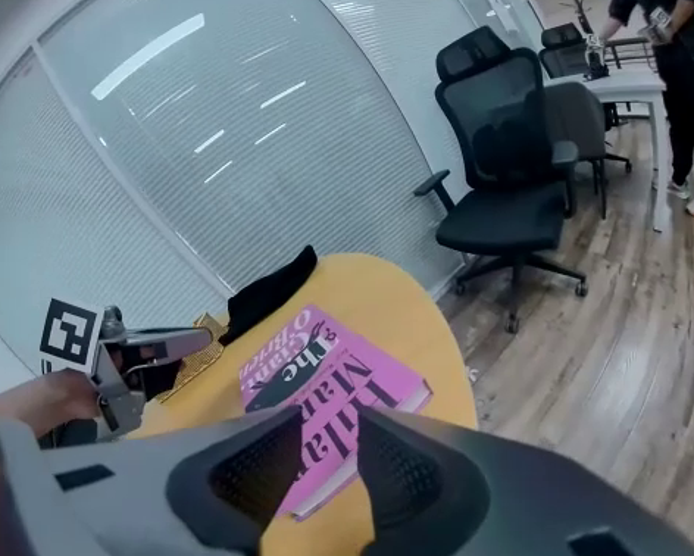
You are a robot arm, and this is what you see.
The depth of the spot at pixel <371, 453> is 0.09 metres.
In this image, the depth of the spot at pixel <391, 269> is roughly 0.35 metres.
The camera depth at the spot at pixel <380, 236> is 0.99 metres.
From the viewpoint of this photo, the spot at pixel <285, 396> is 0.21 metres away.
The distance from the camera to the spot at pixel <522, 340> is 0.78 metres.
The straight-line distance between the spot at pixel <391, 269> and the spot at pixel <183, 124> is 0.85 metres.
From where the picture was taken, the spot at pixel <162, 156> is about 0.58 metres away.
